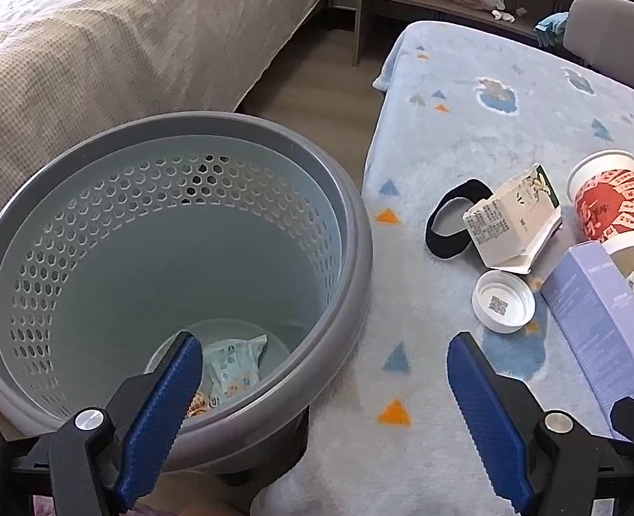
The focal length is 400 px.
Compared with the spot at (353, 14), is the spot at (49, 295) farther from the camera?
[A] No
[B] Yes
=> [A] No
How much distance separates the camera from the spot at (46, 111)?
[A] 18 cm
[B] 12 cm
[C] 39 cm
[D] 26 cm
=> [C] 39 cm
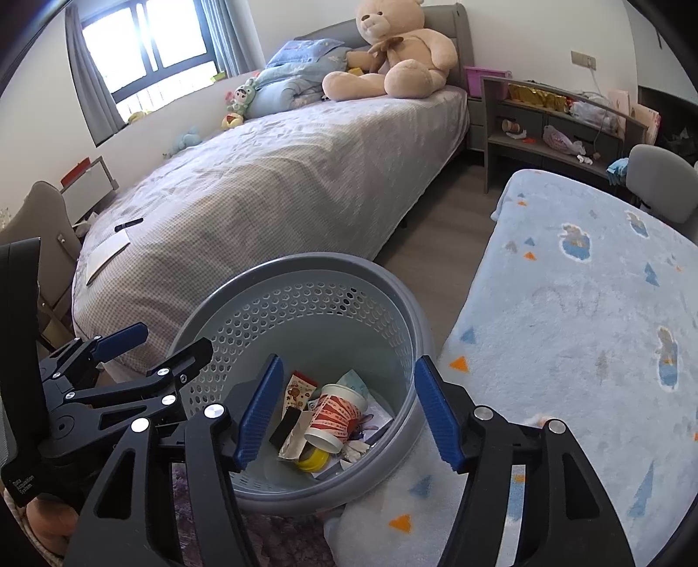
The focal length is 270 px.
Compared with the spot at (382, 428), is the spot at (430, 238) farther from the camera?
[A] No
[B] Yes
=> [B] Yes
How much distance separates the camera from the spot at (145, 451)?
[A] 2 cm
[B] 3 cm
[C] 5 cm
=> [C] 5 cm
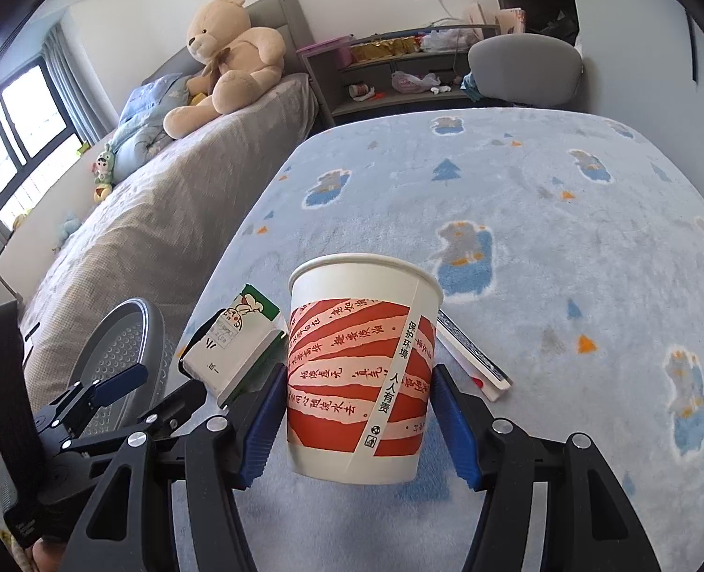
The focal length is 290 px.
Compared with the spot at (370, 487), is the spot at (437, 195) farther from the camera?
[A] No
[B] Yes
=> [B] Yes
How much distance separates the camera from the spot at (310, 499)?
[A] 14 cm
[B] 21 cm
=> [A] 14 cm
